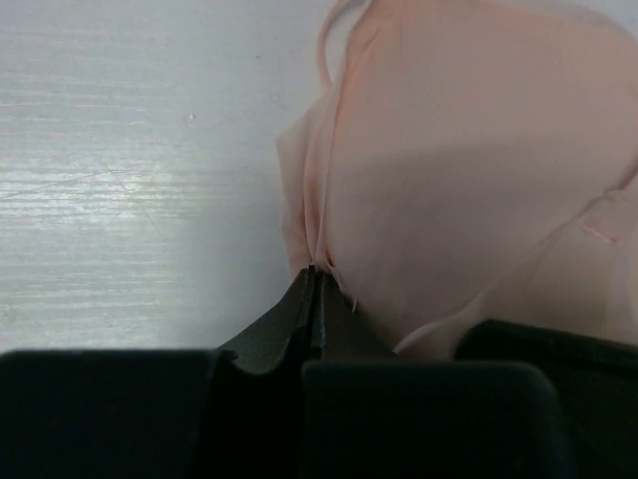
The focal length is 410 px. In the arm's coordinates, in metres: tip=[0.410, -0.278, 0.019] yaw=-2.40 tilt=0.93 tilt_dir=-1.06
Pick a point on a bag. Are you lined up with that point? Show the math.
Bag: at (478, 165)
Spot straight below the gripper: (314, 277)
Offset right in the image ≈ 0.068 m
Offset up in the image ≈ 0.046 m
Image right, in the arm's axes = (cos(yaw), sin(yaw)) = (cos(-2.40), sin(-2.40)) = (-0.737, -0.675)
Image up, in the arm's axes = (-sin(yaw), cos(yaw)) = (0.675, -0.737)
Move = offset right * image right + offset up * image up = 0.068 * (-0.737, -0.675) + 0.046 * (0.675, -0.737) = (-0.019, -0.080) m
Target = tip + move = (0.410, -0.278) + (-0.019, -0.080) = (0.391, -0.358) m
Distance to move = sqrt((-0.019)^2 + (-0.080)^2) = 0.082 m
Lined up (within 0.02 m)? 0.082 >= 0.02, so no
